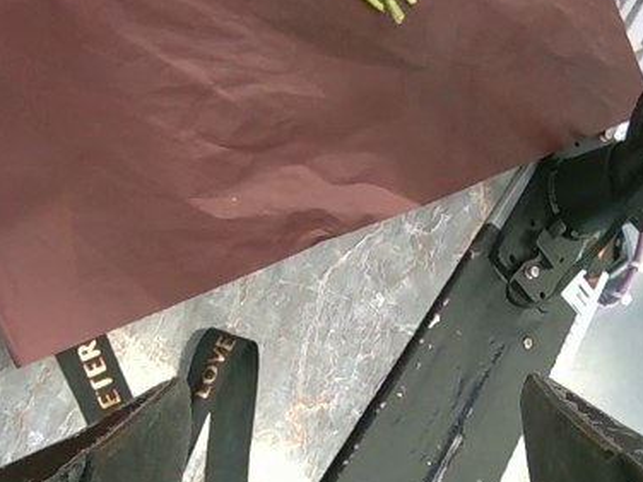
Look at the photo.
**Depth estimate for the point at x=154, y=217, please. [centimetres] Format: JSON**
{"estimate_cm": 35.7}

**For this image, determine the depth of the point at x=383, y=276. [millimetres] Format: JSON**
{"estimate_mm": 441}

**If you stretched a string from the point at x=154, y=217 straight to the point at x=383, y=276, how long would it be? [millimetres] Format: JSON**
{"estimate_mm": 157}

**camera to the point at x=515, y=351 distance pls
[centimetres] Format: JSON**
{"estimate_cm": 48.6}

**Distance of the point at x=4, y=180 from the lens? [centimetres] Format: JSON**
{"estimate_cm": 31.4}

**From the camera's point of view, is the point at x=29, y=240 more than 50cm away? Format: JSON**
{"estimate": false}

